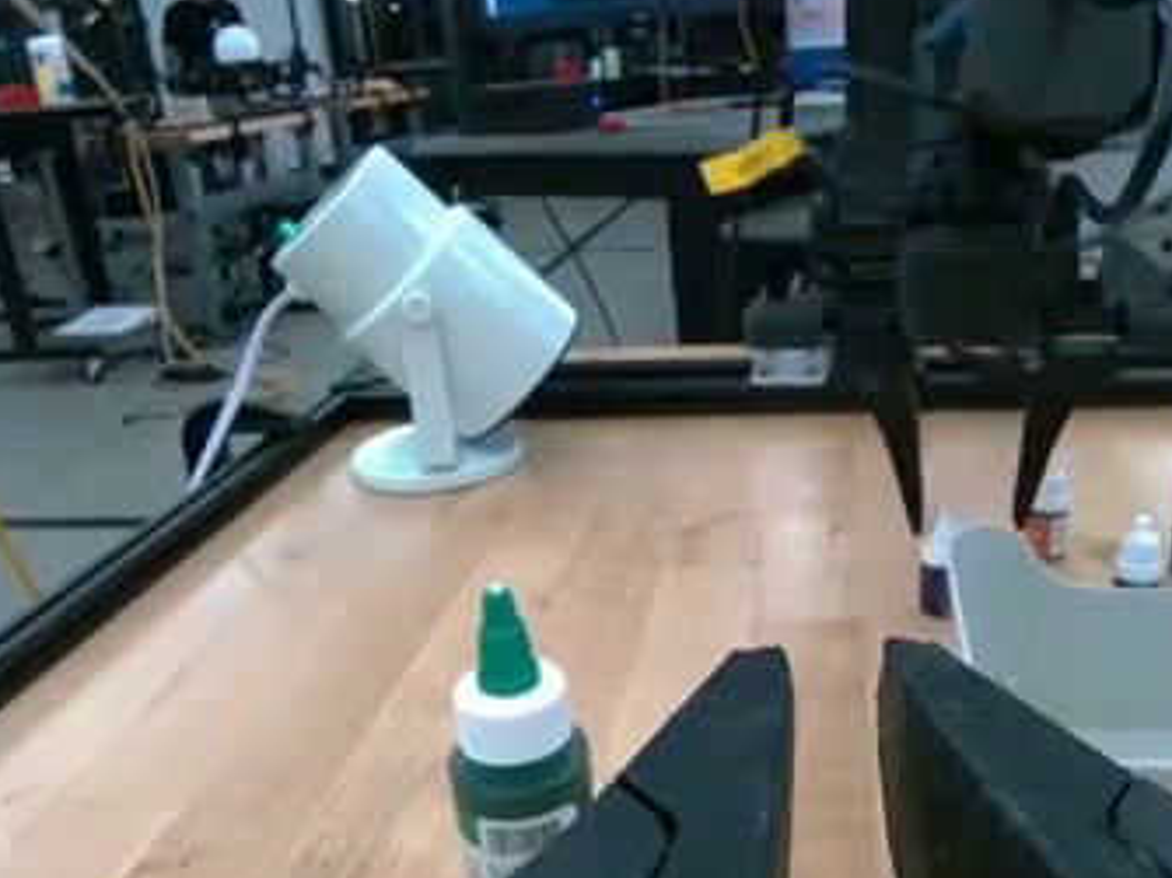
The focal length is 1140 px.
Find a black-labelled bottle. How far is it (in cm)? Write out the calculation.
Pixel: (519, 764)
Opposite edges: (455, 745), (576, 724)
Size in pixels = √((576 - 455)² + (745 - 724)²) = 123 px
Physical size ≈ 2.8 cm
Depth = focal length · physical size / size in pixels = 1140 · 2.8 / 123 = 26.0 cm
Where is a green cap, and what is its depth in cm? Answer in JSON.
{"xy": [505, 638], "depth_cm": 25.9}
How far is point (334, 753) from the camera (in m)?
0.381
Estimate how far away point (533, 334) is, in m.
0.580
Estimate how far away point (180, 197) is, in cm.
308.0
